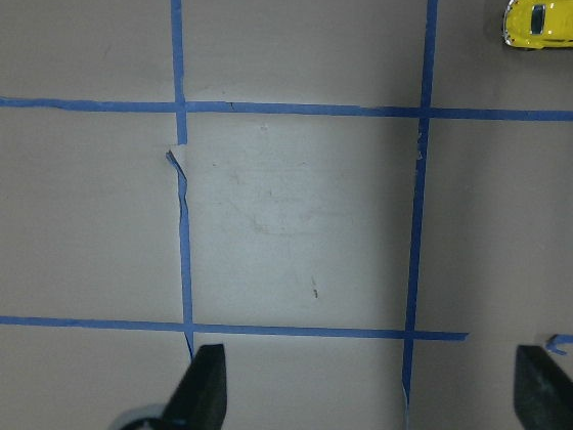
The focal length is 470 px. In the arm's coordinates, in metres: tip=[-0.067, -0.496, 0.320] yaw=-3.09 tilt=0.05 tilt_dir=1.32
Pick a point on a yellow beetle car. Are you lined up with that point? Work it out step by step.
Yellow beetle car: pixel (537, 20)
Going straight down, the gripper lands at: (349, 191)
Error right in the picture ≈ 0.167 m
Error up in the picture ≈ 0.156 m
Picture right, in the arm's axes = (cos(yaw), sin(yaw)) = (cos(-3.09), sin(-3.09)) = (-0.999, -0.052)
Picture up, in the arm's axes = (-sin(yaw), cos(yaw)) = (0.052, -0.999)
Move = error right × picture right + error up × picture up = 0.167 × (-0.999, -0.052) + 0.156 × (0.052, -0.999) = (-0.159, -0.165) m
New position = tip + move = (-0.067, -0.496) + (-0.159, -0.165) = (-0.226, -0.661) m
Length of the move = √((-0.159)² + (-0.165)²) = 0.229 m
Lined up (within 0.02 m)? 0.229 ≥ 0.02, so no
